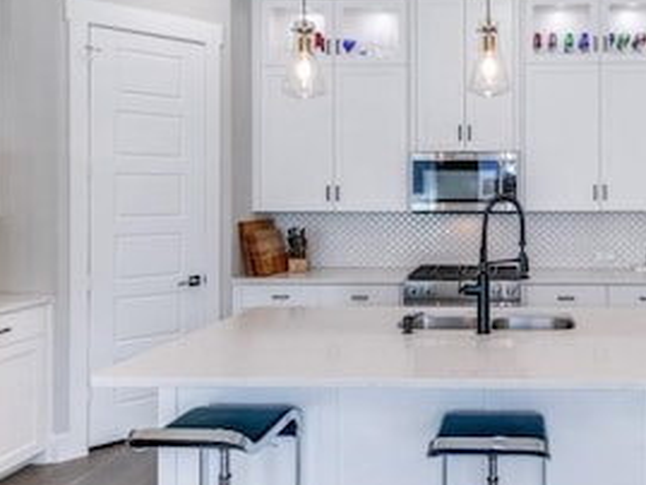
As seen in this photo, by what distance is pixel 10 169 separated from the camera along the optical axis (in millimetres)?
4098

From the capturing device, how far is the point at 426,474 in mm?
2313

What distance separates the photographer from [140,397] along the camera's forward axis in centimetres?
429

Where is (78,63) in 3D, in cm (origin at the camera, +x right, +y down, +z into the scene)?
(-126, -99, 397)

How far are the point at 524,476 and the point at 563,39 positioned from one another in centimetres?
304

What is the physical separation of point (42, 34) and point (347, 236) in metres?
2.21

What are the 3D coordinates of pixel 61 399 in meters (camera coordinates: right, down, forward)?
(-1.31, 0.82, 4.10)

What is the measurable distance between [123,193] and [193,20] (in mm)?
1126

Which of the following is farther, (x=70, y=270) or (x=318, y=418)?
(x=70, y=270)

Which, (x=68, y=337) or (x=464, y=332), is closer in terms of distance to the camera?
(x=464, y=332)

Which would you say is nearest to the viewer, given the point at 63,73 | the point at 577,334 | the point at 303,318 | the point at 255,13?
the point at 577,334

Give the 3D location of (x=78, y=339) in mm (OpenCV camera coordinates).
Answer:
(-1236, 500, 4064)

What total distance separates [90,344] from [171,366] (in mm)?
2103

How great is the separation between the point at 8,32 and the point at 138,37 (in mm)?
621

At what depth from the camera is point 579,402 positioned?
2.13 m

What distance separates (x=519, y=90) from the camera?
416cm

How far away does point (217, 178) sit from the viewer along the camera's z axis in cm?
436

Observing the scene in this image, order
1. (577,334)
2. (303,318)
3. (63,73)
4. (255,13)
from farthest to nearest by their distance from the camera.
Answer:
(255,13)
(63,73)
(303,318)
(577,334)

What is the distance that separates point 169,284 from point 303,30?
216 cm

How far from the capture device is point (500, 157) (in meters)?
4.15

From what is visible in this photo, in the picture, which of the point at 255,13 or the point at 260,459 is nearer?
the point at 260,459

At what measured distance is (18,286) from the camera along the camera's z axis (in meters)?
4.13

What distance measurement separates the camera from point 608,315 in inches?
102
